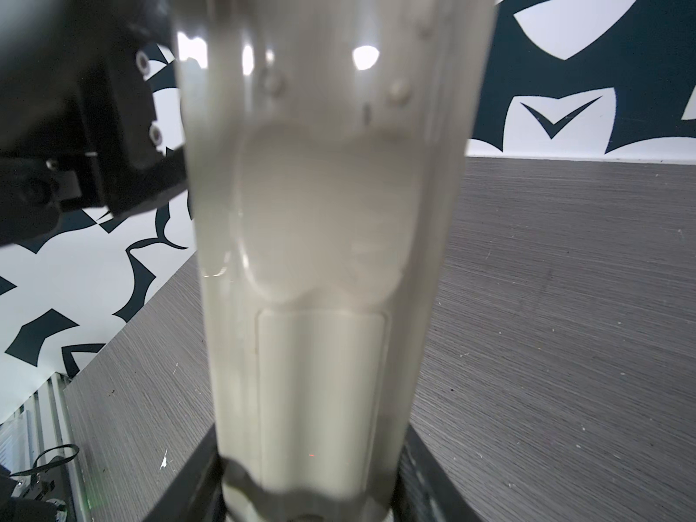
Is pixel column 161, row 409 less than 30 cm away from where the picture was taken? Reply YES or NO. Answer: NO
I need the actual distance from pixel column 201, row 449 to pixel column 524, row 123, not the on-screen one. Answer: around 55.9 cm
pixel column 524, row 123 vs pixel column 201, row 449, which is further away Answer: pixel column 524, row 123
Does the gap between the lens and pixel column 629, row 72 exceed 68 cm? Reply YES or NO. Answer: NO
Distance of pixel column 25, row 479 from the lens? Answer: around 36.5 cm
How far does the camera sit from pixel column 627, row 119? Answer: around 41.9 cm
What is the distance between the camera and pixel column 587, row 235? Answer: around 37.0 cm
